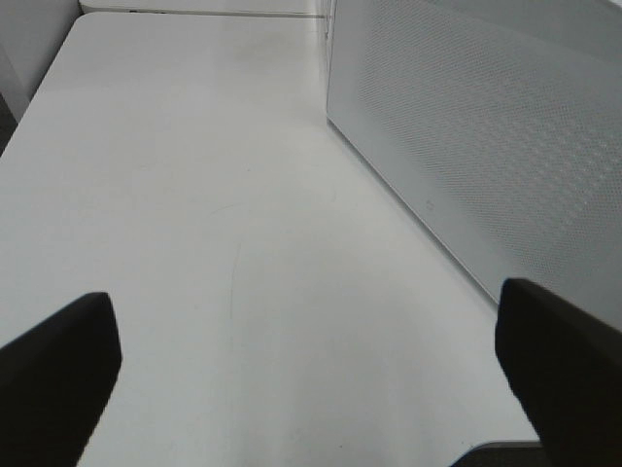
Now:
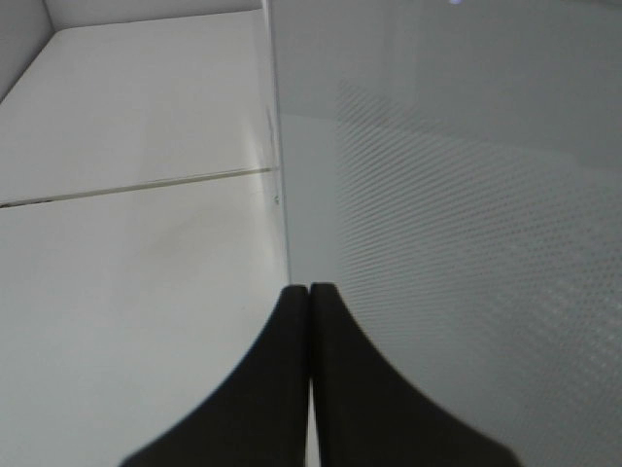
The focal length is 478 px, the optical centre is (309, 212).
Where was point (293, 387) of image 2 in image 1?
on the gripper
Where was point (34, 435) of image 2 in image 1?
[172, 140]
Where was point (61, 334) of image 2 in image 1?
[182, 95]
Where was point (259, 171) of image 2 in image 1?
[316, 17]
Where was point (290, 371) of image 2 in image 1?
on the gripper
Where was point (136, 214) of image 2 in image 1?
[225, 32]
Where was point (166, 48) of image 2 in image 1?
out of view
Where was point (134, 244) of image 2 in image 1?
[224, 52]
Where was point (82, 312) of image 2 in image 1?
[193, 86]
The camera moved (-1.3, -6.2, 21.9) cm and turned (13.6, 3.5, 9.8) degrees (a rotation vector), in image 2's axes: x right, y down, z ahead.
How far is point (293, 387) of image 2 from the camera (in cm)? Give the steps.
Same point in image 1: it moves with the camera, so can't triangulate
Depth ≈ 7.6 cm
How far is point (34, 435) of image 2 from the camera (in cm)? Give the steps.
Same point in image 1: (172, 140)
Lens distortion: small
Corrected for the turn = (172, 140) rotated by (-13.6, -3.5, -9.8) degrees = (139, 281)
Parallax in y = 281 - 435 = -154 px
Pixels from centre = 281 - 212 = 69 px
Depth = (focal length * move down - pixels from centre * move ahead) / parallax = (478 * (-6.2) - 69 * 21.9) / (-154) = (-2963.6 - 1511.1) / (-154) = -4474.7 / (-154) = 29.1 cm
